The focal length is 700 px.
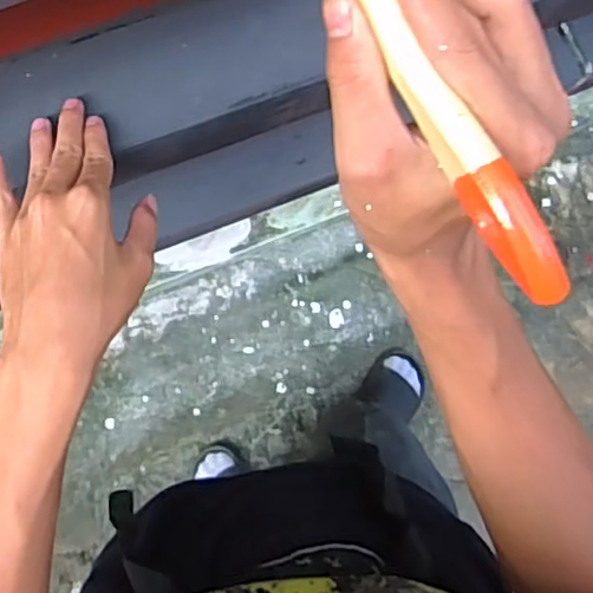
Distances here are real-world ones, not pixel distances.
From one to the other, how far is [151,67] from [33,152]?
102 millimetres

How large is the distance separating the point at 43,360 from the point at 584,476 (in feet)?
0.915

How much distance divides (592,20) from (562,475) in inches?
24.80

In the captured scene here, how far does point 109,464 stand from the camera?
148.2 centimetres

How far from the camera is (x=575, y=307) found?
5.468 feet

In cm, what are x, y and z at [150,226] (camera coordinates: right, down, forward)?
(-9.3, -4.6, 43.1)

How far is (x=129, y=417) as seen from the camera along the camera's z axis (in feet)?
4.876

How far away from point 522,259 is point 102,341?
0.231 metres

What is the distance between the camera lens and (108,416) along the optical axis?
4.832ft

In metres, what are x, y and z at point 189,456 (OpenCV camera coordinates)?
(-0.232, 0.321, 1.513)

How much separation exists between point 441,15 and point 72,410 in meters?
0.268

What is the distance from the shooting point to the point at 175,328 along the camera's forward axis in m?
1.503

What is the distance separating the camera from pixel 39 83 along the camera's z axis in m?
0.452

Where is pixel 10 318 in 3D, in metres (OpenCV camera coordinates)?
(-0.159, 0.010, 0.376)

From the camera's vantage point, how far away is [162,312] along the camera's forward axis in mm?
1496

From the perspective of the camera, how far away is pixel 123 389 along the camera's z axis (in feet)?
4.874

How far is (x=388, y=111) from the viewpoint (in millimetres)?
248
